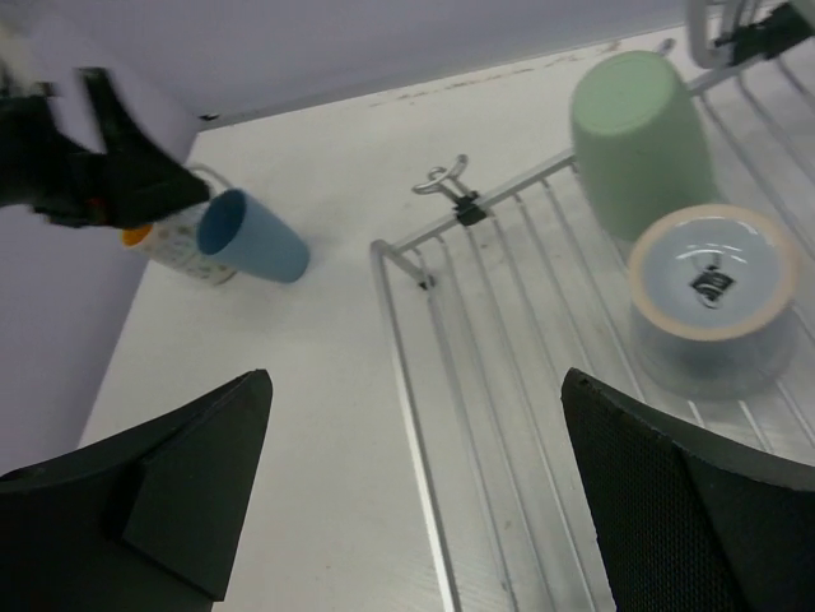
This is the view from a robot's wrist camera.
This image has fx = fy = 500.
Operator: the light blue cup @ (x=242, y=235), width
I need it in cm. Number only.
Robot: 6.8
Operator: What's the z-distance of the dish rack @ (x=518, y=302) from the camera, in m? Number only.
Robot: 0.419
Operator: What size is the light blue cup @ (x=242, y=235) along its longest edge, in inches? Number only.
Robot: 4.6
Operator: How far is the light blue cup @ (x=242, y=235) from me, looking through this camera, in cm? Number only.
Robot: 48.2
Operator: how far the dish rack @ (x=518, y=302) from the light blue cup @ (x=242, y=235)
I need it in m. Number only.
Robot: 0.269
